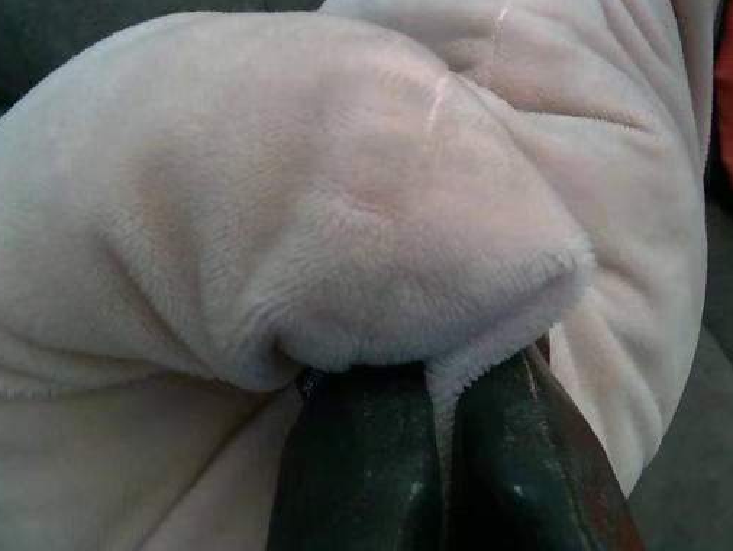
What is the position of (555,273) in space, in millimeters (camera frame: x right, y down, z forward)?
(21, 0, 64)

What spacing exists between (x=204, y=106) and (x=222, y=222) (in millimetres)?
15

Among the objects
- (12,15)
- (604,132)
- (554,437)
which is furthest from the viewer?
(12,15)

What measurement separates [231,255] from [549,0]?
4.39 inches

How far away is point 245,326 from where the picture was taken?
0.06 meters

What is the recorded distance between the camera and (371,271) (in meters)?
0.06

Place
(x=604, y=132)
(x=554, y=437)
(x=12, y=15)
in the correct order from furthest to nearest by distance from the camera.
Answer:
1. (x=12, y=15)
2. (x=604, y=132)
3. (x=554, y=437)

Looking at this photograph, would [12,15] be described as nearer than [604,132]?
No

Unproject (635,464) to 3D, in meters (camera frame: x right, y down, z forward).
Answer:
(0.053, 0.038, 0.115)

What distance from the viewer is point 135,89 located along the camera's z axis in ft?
0.24

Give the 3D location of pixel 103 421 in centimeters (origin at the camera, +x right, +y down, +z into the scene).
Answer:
(-4.4, 2.4, 9.8)

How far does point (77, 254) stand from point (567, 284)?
58 millimetres

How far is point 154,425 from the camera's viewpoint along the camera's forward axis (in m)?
0.10

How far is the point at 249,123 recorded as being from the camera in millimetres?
67

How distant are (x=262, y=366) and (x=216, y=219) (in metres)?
0.02

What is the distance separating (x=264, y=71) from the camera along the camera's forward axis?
72mm

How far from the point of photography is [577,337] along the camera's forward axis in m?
0.12

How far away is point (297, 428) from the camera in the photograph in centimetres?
6.3

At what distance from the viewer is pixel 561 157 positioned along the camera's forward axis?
4.65 inches

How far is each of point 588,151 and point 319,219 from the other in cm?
8.2

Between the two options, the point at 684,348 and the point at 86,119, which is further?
the point at 684,348

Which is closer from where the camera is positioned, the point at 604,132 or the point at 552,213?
the point at 552,213

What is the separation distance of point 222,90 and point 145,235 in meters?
0.02
